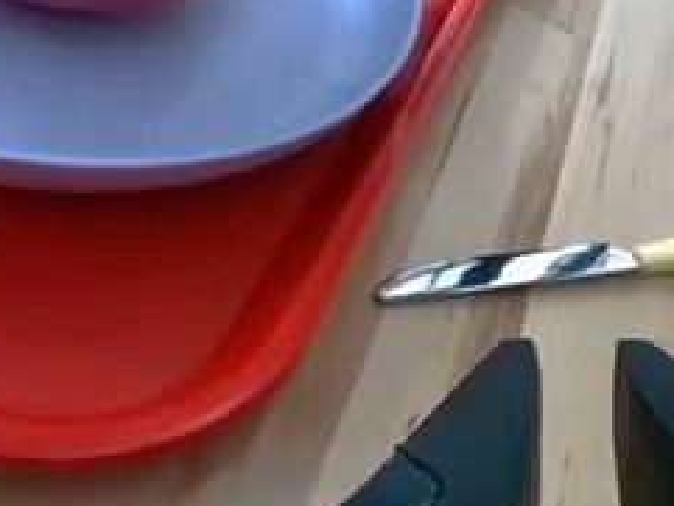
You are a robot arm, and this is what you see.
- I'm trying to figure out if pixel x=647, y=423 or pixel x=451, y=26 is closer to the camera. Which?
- pixel x=647, y=423
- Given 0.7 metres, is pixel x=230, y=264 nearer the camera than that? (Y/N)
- Y
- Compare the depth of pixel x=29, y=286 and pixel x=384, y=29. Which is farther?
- pixel x=384, y=29
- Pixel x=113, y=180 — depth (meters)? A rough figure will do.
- roughly 0.25 metres
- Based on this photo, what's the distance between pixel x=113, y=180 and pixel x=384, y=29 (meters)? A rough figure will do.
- roughly 0.13 metres
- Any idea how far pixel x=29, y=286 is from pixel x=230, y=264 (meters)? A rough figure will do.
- roughly 0.05 metres
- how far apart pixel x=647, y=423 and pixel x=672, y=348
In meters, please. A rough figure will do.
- roughly 0.25 metres
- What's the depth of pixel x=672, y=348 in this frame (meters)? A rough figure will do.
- roughly 0.31 metres
